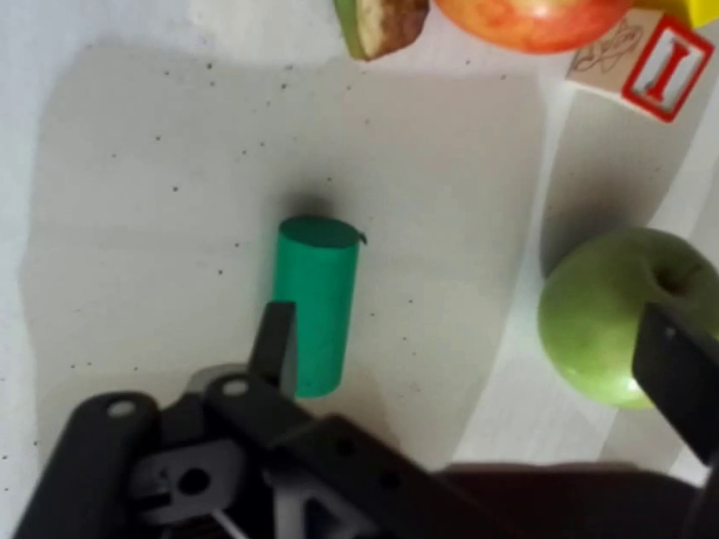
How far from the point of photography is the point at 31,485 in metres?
0.238

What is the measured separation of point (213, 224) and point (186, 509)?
120 millimetres

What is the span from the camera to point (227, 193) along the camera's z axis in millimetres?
215

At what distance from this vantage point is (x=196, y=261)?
22.2cm

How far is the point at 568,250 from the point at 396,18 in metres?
0.142

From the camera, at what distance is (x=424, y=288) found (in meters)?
0.262

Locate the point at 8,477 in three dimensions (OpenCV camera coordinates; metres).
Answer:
(-0.131, 0.077, 0.233)

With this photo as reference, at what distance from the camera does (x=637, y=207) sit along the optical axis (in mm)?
285

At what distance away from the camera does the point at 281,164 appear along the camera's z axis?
8.53 inches

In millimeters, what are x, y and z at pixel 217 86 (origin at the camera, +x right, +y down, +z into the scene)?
(-45, -58, 198)

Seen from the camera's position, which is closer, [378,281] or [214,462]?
[214,462]

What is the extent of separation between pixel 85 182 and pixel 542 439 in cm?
25.4

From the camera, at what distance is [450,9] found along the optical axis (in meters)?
0.177

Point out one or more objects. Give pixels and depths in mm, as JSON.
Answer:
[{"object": "green apple", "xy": [590, 322], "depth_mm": 232}, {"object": "green cylinder", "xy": [319, 287], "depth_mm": 215}, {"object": "letter block", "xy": [643, 64], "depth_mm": 218}]

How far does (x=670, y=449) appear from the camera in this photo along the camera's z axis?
37.8 centimetres

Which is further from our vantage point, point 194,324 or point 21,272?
point 194,324

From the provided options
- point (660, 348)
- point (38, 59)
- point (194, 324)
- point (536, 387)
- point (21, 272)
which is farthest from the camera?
point (536, 387)

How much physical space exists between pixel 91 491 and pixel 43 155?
13.4cm
